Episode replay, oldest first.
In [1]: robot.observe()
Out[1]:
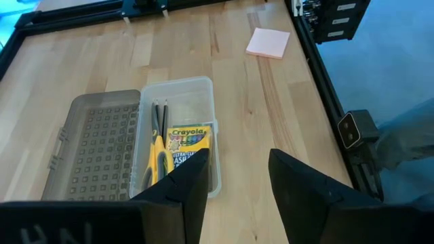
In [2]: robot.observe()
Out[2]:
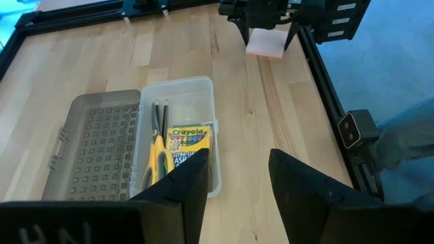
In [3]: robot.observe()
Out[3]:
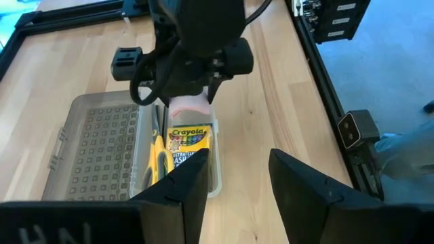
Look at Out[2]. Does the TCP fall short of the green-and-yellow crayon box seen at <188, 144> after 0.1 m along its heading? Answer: yep
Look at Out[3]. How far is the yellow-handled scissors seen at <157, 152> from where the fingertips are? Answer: 0.245 m, roughly.
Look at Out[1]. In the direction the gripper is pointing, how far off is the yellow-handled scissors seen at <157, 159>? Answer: 0.190 m ahead.
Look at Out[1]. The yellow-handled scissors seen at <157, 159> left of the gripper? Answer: yep
